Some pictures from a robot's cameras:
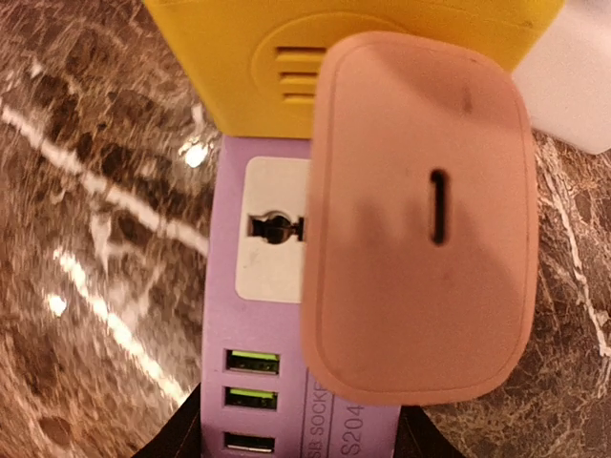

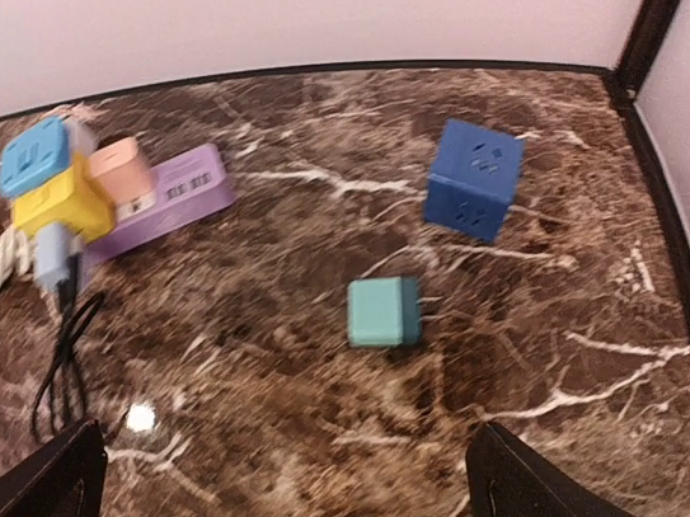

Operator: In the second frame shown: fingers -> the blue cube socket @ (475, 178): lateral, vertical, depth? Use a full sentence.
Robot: The end effector reaches the blue cube socket @ (475, 178) with its fingertips after moving 12.3 centimetres to the right, 0.4 centimetres up and 19.4 centimetres forward.
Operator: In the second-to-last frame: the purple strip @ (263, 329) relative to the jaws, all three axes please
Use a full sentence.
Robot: Along the gripper's own axes, the purple strip @ (263, 329) is offset from the fingertips by 0.8 centimetres to the left, 3.6 centimetres up and 0.7 centimetres back.
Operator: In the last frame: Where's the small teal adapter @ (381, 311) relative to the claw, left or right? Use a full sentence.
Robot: To grasp the small teal adapter @ (381, 311), the jaws have to slide right.
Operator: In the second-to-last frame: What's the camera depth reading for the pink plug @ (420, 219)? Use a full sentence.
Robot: From the look of it, the pink plug @ (420, 219) is 4.5 centimetres from the camera.
